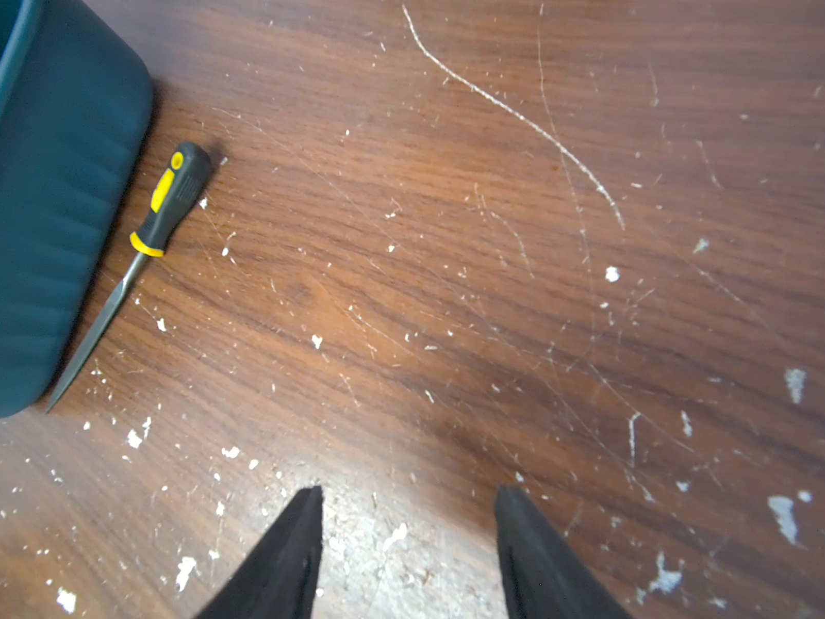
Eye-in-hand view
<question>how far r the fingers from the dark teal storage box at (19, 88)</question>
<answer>Estimated at 23.6 cm.</answer>
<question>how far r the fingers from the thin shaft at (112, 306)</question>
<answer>Estimated at 21.3 cm.</answer>
